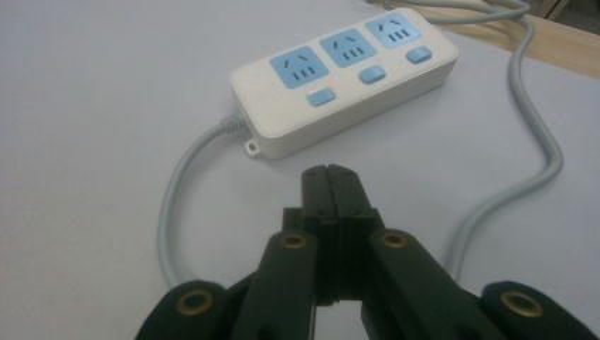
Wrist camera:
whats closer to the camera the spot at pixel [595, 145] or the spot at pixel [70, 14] The spot at pixel [595, 145]
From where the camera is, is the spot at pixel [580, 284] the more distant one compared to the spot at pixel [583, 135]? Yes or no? No
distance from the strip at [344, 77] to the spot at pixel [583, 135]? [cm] 18.3 centimeters
